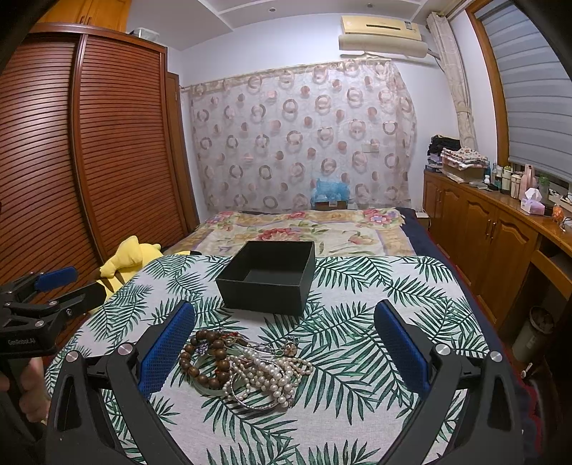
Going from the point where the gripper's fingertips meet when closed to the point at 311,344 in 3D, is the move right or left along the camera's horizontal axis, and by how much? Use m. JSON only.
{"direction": "right", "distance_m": 0.032}

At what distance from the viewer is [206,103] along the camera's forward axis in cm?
192.8

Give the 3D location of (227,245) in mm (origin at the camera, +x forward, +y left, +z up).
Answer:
(1234, 327, -24)

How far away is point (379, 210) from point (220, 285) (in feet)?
4.55

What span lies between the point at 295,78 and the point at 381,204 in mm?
1514

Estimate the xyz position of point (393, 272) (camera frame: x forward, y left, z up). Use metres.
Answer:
(0.361, -0.196, -0.055)

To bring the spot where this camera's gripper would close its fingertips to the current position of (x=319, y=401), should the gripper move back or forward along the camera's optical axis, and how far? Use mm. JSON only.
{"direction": "forward", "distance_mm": 53}

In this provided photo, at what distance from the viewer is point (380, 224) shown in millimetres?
1271

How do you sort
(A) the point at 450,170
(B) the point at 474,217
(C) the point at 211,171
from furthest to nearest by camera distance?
(C) the point at 211,171 > (A) the point at 450,170 > (B) the point at 474,217

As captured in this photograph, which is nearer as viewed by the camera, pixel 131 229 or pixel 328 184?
pixel 131 229

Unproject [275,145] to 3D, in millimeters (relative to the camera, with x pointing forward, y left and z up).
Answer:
(2031, 91, 946)

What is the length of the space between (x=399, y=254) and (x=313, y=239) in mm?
468

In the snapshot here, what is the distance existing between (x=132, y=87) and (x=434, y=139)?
2.40 metres

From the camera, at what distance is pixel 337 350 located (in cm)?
23.9

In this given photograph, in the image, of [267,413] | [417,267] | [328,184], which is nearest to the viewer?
[267,413]

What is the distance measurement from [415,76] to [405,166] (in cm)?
99.6

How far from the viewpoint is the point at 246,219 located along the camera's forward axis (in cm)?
156.6

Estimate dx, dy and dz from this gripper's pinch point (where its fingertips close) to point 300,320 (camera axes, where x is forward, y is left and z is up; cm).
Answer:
(16.8, -2.1, -7.5)

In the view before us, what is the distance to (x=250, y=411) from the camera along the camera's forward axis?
177 mm

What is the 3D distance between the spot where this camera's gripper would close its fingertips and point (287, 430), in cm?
14.9

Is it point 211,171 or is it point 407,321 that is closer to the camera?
point 407,321

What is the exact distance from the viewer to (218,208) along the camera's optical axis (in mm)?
2434

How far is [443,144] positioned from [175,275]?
218.6cm

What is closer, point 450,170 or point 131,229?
point 131,229

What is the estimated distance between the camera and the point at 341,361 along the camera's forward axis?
8.81 inches

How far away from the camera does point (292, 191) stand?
220.5 centimetres

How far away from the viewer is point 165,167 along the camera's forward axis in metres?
1.23
